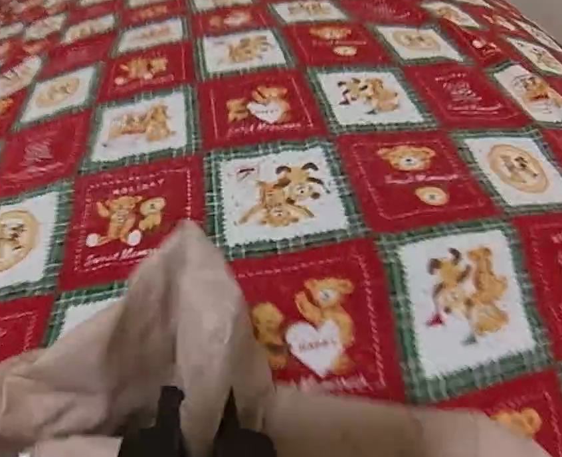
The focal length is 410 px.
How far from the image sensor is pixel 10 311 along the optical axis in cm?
20.1

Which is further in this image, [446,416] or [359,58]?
[359,58]

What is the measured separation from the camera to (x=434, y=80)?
337mm

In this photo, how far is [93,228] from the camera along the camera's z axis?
239 mm

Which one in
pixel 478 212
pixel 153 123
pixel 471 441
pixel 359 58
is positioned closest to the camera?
pixel 471 441

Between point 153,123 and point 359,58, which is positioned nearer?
point 153,123

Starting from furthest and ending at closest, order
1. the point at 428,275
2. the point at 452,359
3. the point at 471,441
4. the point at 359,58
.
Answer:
the point at 359,58
the point at 428,275
the point at 452,359
the point at 471,441

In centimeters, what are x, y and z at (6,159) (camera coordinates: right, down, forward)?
(-23.4, -7.1, 29.7)

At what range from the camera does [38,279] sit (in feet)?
0.705

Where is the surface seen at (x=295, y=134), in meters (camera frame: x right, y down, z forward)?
(0.012, -0.067, 0.288)

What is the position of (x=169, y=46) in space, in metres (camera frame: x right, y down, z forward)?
(-0.106, -0.195, 0.390)

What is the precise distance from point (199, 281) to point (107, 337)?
0.132 feet

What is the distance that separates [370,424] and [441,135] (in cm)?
22.6

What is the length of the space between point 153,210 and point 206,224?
0.123 ft

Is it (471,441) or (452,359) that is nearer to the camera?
(471,441)

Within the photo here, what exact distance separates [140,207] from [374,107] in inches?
7.62

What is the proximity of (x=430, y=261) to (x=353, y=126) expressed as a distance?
0.124 meters

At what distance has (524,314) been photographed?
19.5cm

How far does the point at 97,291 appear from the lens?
0.208 m

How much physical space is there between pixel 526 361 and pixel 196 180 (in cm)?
22.5

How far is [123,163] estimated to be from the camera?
275mm

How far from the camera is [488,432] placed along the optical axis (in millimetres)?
136

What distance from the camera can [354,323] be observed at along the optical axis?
0.195 meters
